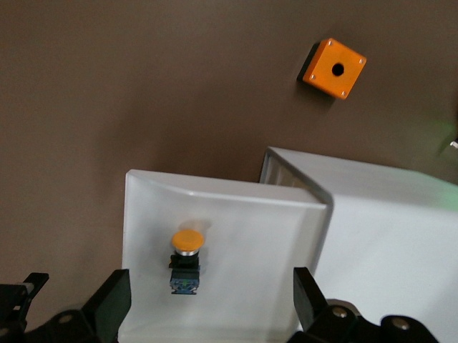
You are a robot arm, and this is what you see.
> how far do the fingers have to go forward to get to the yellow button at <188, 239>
Approximately 15.1 cm
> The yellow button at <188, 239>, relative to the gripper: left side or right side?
Left
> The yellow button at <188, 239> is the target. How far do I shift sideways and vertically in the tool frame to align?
Left by 3.6 cm, down by 3.5 cm
